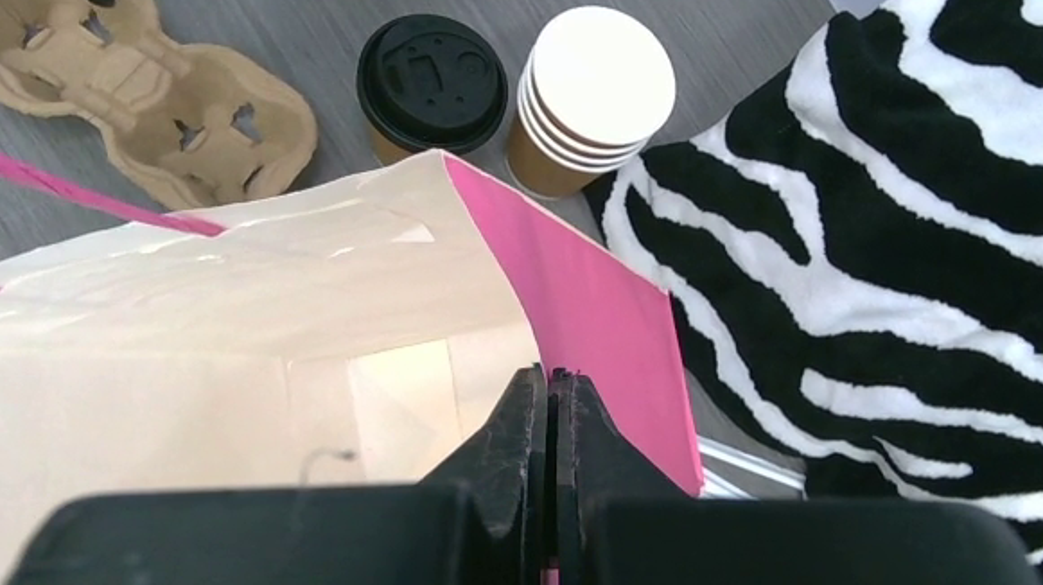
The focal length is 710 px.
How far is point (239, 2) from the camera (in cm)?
48.0
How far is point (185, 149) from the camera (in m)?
0.448
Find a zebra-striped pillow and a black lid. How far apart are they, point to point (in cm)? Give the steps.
Zebra-striped pillow: pixel (896, 257), depth ≈ 42.1 cm
Black lid: pixel (429, 78), depth ≈ 40.6 cm
Gap in the image plane ≈ 29.6 cm
Depth gap = 42.1 − 40.6 = 1.5 cm
Straight-line distance = √(gap in the image plane² + depth gap²) = √(29.6² + 1.5²) = 29.6 cm
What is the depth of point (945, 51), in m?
0.420
